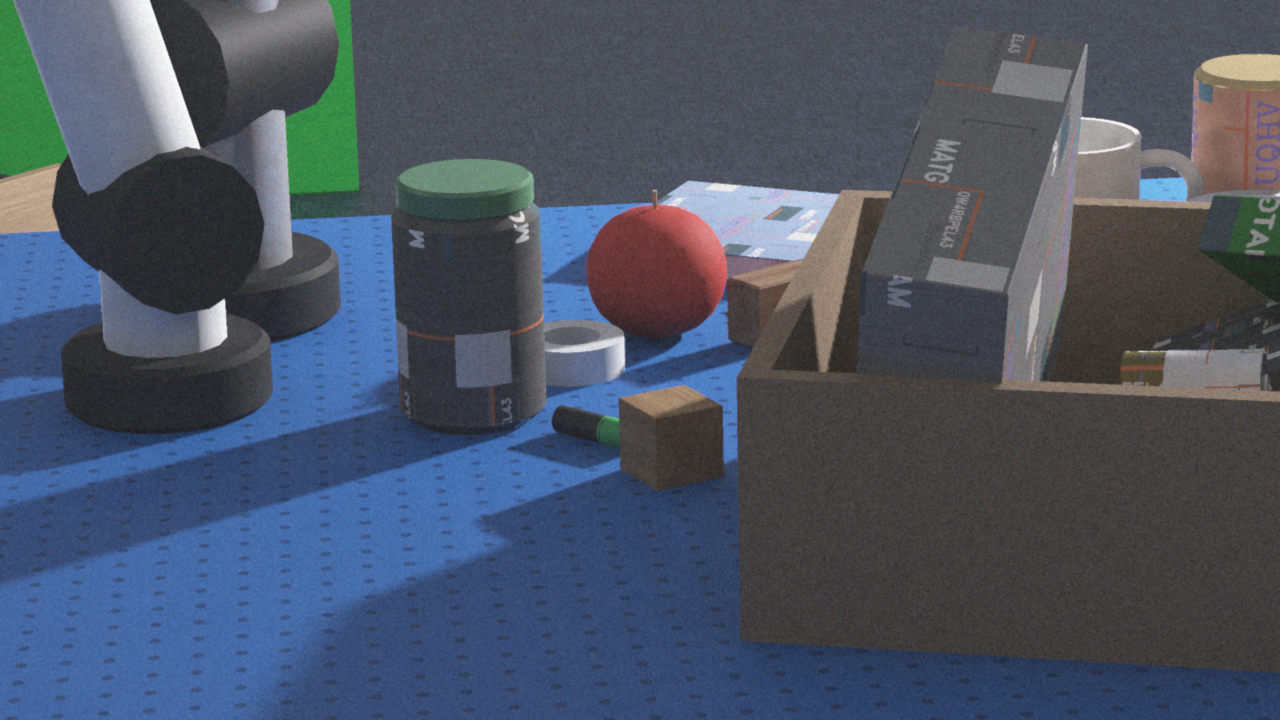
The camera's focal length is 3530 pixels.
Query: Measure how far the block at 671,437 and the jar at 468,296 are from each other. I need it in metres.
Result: 0.14 m
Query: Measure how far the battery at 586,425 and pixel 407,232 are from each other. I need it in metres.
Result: 0.13 m
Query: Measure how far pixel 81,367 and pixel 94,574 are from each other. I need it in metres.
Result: 0.21 m
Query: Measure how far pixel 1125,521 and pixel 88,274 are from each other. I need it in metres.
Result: 0.81 m
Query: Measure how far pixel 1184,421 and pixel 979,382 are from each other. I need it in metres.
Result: 0.09 m
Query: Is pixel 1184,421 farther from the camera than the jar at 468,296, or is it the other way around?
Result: The jar at 468,296
